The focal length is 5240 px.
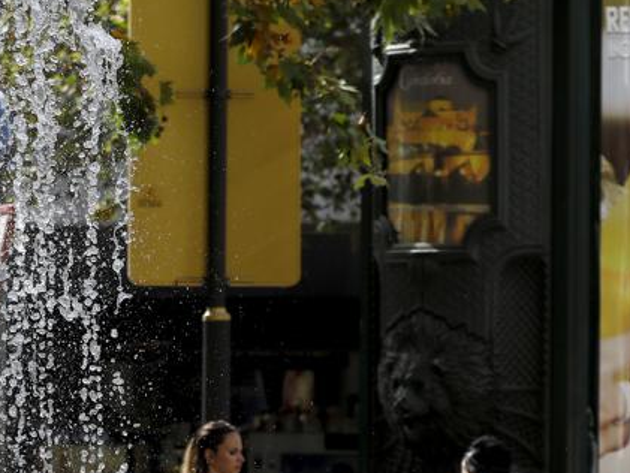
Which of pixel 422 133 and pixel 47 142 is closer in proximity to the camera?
pixel 422 133

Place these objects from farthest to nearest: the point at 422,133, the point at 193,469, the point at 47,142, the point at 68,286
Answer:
the point at 68,286, the point at 47,142, the point at 422,133, the point at 193,469

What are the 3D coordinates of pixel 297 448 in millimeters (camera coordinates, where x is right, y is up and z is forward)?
(-193, -2287, 56584)

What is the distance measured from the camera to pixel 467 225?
22505mm

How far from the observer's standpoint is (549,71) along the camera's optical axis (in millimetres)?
22434

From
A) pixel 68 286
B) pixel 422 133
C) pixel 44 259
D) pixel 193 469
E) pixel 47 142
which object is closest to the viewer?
pixel 193 469

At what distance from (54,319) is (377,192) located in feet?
76.7

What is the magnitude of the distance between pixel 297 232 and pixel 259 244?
0.22 m

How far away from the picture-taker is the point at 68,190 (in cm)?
2985

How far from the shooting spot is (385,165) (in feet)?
76.4

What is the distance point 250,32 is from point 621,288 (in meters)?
2.14

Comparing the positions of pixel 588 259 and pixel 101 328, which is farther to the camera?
pixel 101 328

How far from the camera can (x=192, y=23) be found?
21.1 metres

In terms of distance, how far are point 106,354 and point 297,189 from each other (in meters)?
28.5

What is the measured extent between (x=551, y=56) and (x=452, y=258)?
96 cm

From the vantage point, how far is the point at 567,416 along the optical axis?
22.4m

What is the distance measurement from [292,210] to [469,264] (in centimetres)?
238

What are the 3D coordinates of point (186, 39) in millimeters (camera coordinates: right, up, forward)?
(-514, 787, 20946)

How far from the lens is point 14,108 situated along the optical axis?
26.3 metres

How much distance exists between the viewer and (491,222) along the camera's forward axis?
22.4 metres

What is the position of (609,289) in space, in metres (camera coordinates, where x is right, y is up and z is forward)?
(1.27, -0.23, 22.69)

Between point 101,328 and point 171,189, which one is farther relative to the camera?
point 101,328

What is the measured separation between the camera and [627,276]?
22.8 meters
